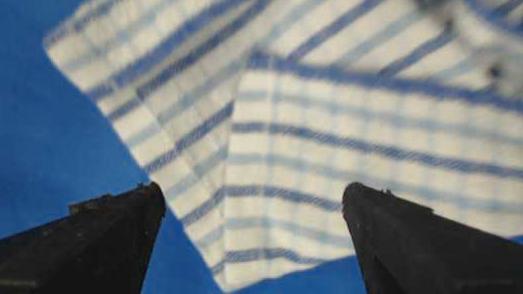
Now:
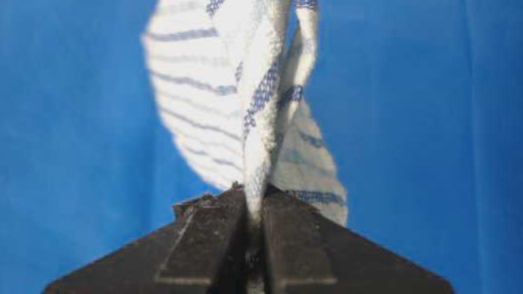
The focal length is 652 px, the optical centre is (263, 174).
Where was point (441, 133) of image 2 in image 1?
out of view
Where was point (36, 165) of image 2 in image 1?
out of view
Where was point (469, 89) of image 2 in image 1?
out of view
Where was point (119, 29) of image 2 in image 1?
out of view
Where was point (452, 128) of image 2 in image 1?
out of view
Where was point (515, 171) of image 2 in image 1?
out of view
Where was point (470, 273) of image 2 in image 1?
out of view
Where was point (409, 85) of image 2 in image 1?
out of view
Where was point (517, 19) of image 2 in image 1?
out of view
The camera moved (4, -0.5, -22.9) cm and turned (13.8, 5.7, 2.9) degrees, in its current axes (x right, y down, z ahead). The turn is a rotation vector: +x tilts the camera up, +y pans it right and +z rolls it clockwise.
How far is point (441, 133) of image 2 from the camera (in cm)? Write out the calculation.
Same point in image 1: out of view, so can't triangulate
Depth by eye ~ 55.9 cm
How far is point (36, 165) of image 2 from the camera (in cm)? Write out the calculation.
Same point in image 1: out of view, so can't triangulate
Depth by eye ~ 50.8 cm
